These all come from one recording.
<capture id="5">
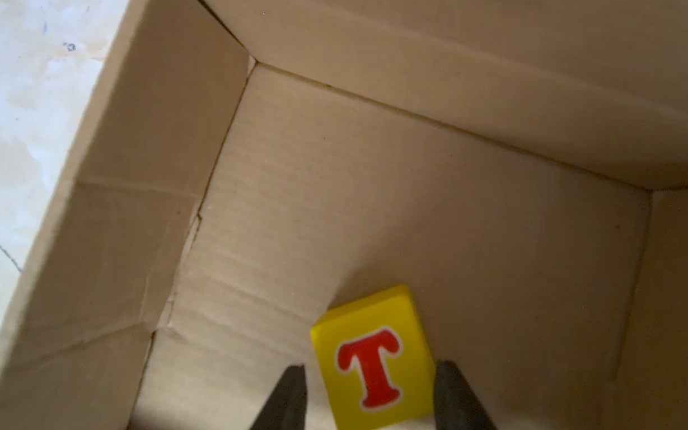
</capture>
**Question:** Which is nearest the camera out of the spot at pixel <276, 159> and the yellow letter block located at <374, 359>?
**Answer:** the yellow letter block located at <374, 359>

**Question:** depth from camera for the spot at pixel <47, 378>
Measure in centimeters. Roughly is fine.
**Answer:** 10cm

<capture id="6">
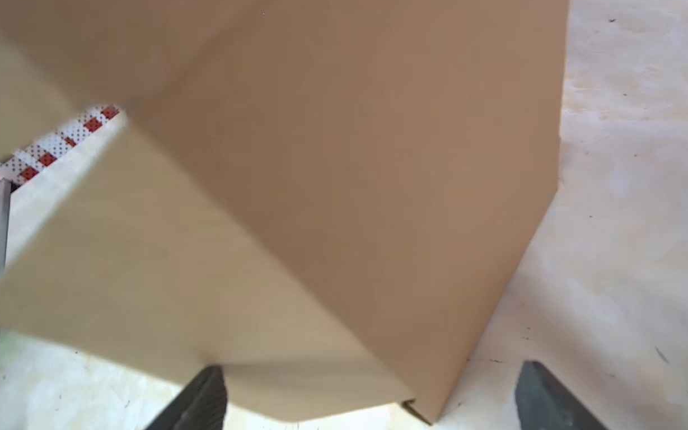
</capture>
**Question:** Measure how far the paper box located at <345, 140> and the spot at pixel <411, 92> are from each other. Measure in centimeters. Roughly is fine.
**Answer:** 2cm

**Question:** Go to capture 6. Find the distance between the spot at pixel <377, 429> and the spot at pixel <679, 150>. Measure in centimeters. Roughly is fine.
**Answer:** 24cm

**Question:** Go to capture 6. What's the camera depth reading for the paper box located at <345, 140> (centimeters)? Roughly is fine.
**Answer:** 7cm

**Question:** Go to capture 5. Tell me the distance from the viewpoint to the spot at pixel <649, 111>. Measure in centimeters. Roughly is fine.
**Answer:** 7cm

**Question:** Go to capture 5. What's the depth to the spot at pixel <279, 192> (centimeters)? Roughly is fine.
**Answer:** 13cm

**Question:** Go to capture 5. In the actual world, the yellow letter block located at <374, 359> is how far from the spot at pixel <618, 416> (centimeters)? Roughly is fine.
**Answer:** 7cm

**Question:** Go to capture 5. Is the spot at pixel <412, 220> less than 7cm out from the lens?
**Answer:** no

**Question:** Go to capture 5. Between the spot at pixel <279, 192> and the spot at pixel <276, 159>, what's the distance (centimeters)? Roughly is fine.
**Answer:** 1cm

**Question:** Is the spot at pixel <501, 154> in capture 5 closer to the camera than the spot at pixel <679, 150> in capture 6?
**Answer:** yes

